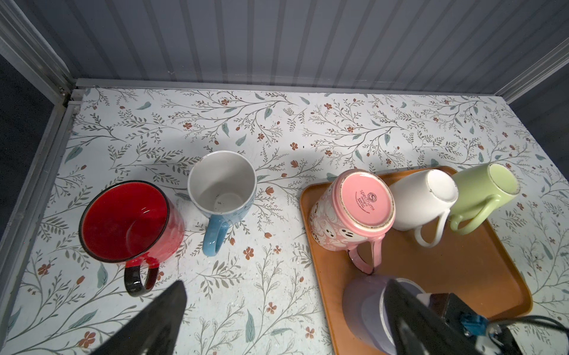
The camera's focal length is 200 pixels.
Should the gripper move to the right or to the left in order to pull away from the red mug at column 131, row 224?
right

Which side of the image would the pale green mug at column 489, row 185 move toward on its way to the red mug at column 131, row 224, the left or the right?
left

